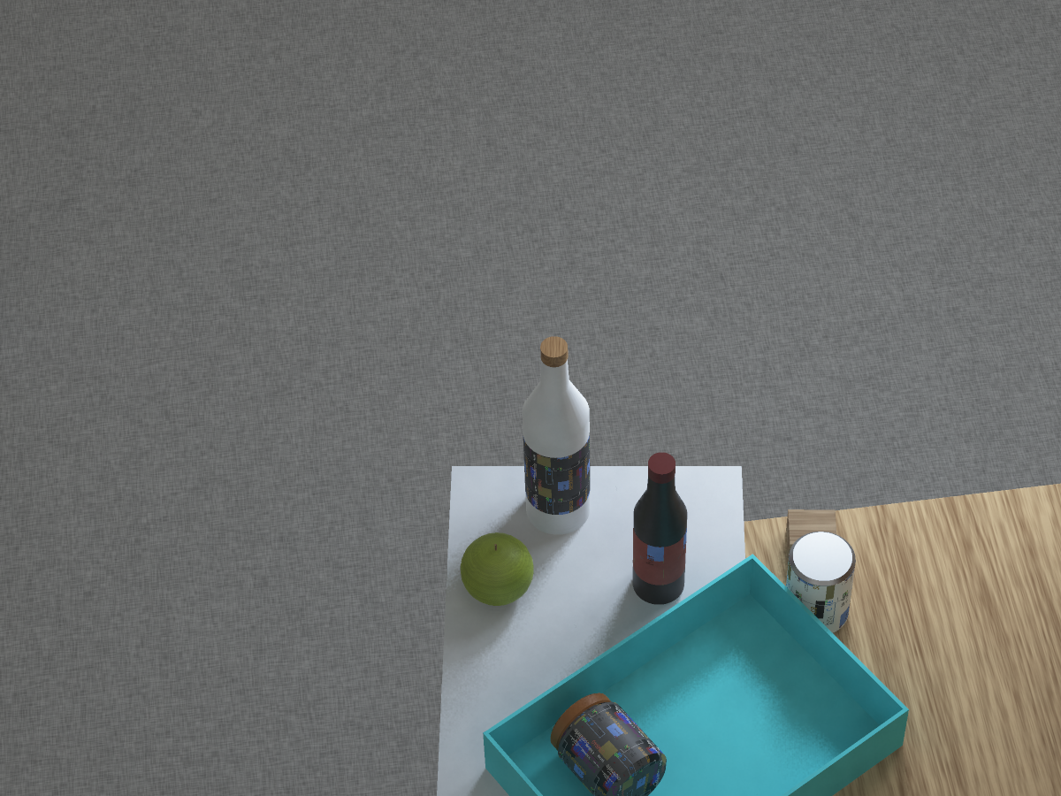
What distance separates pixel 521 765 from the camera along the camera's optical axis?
9.292ft

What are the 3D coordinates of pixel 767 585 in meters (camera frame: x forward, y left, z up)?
(2.912, -0.268, -0.212)

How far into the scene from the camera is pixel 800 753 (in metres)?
2.83

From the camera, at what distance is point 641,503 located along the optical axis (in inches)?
112.34

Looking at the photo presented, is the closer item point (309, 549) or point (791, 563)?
point (791, 563)

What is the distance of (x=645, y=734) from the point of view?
109.54 inches

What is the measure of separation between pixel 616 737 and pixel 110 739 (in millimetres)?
1346

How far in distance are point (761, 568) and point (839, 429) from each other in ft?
4.39

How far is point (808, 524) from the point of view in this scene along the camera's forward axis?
298.0 centimetres

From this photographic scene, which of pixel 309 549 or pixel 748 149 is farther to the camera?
pixel 748 149

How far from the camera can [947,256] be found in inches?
174.60

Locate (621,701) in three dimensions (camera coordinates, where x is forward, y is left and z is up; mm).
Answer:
(2880, -101, -339)

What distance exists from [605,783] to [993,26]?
8.039 ft

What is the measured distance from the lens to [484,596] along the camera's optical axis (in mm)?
2925

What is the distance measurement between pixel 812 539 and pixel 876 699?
19.1 cm

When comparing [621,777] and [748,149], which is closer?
[621,777]

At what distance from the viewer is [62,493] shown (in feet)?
13.67
